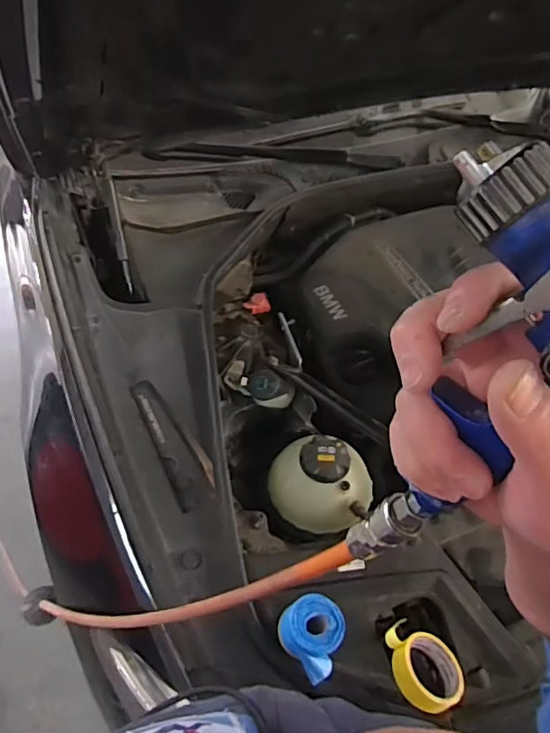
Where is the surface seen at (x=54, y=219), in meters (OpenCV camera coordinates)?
(-0.470, -0.312, 1.129)

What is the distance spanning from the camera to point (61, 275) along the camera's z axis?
1.04 meters

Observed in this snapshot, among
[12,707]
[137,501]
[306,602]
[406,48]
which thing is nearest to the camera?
[306,602]

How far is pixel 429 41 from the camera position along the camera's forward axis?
91.3 cm

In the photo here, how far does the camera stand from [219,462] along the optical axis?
83.0cm

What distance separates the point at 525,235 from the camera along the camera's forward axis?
16.2 centimetres

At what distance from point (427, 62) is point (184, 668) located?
111.8 cm

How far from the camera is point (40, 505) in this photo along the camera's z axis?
88.8 centimetres

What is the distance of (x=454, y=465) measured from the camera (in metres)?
0.21

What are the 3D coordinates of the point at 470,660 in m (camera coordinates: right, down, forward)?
(0.268, 0.403, 0.728)

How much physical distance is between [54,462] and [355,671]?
55.1cm

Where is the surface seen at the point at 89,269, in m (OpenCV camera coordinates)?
(-0.376, -0.198, 1.077)

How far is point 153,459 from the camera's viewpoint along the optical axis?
840mm

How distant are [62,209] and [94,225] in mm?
88

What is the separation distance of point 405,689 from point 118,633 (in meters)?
0.40

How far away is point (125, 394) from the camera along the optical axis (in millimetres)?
907

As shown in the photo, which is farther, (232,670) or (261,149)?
(261,149)

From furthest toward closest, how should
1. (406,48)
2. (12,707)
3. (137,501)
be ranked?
1. (12,707)
2. (406,48)
3. (137,501)

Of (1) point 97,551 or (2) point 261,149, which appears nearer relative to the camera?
(1) point 97,551

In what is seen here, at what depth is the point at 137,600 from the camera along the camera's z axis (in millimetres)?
728

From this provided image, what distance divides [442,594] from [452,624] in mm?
40

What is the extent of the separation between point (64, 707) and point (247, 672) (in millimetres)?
878

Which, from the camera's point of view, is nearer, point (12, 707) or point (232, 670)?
point (232, 670)
